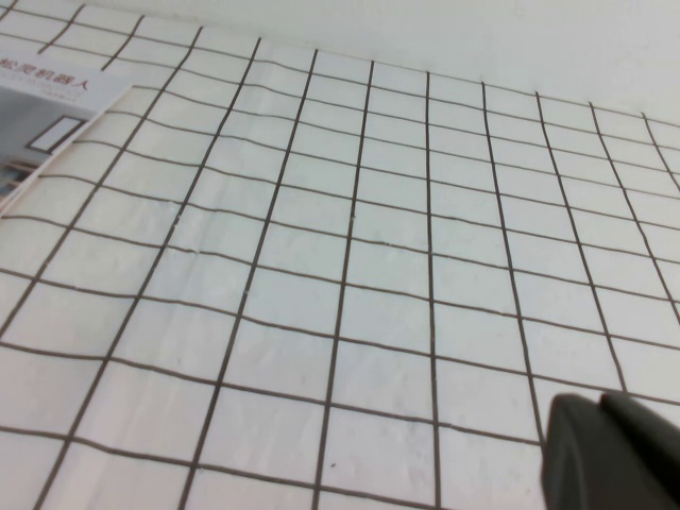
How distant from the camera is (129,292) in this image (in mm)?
312

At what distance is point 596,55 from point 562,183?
0.152 meters

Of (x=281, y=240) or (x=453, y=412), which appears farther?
(x=281, y=240)

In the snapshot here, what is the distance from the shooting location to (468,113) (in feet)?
1.712

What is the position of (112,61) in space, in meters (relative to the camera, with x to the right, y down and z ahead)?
(-0.167, -0.154, 0.481)

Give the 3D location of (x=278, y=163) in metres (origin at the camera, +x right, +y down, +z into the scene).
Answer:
(-0.039, -0.069, 0.420)

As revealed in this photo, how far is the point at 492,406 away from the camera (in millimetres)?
300

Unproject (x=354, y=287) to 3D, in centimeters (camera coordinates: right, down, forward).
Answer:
(0.9, 1.0, 34.3)

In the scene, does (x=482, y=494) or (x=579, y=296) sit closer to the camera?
(x=482, y=494)

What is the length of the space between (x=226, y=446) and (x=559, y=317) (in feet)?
0.647

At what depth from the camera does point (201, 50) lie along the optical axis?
518 mm

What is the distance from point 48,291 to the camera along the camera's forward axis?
0.304m

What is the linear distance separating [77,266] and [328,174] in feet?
0.559

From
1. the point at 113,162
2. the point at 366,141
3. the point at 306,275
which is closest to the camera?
the point at 306,275

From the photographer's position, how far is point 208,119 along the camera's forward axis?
44.5 centimetres

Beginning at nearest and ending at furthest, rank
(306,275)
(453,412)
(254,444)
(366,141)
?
(254,444) < (453,412) < (306,275) < (366,141)

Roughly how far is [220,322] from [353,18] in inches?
13.17

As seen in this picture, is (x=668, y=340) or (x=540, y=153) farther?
(x=540, y=153)

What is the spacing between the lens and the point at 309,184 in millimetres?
409

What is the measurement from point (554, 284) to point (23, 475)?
0.286 metres

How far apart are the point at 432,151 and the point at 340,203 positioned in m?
0.106

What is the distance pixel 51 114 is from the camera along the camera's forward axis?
1.317 feet

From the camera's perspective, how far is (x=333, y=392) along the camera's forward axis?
28.9cm
